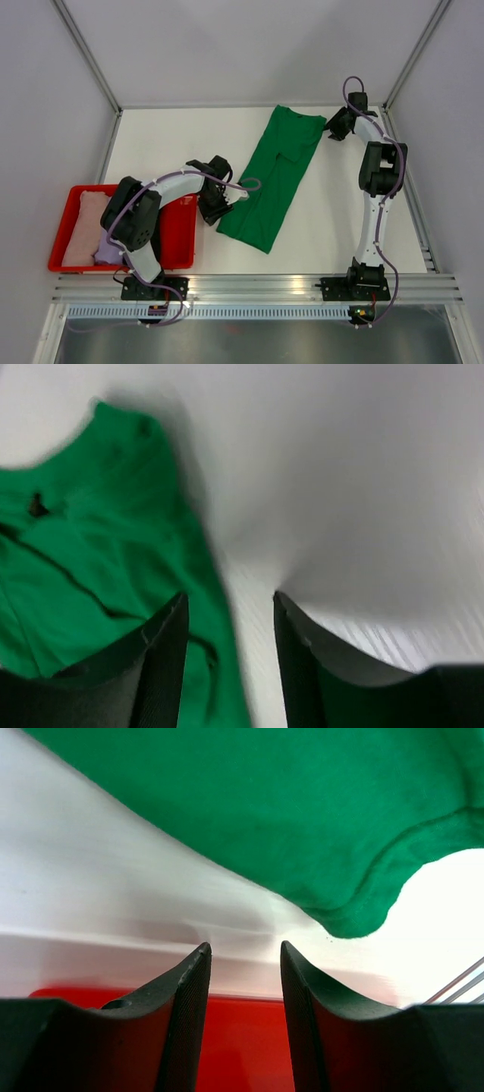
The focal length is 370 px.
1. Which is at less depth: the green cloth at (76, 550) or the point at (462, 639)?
the point at (462, 639)
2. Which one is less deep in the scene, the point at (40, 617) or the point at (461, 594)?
the point at (461, 594)
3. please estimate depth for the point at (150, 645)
approx. 9.1 cm
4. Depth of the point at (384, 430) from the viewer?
approx. 11.9 cm
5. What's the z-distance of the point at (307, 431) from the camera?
approx. 13.1 cm
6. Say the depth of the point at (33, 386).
approx. 18.6 cm
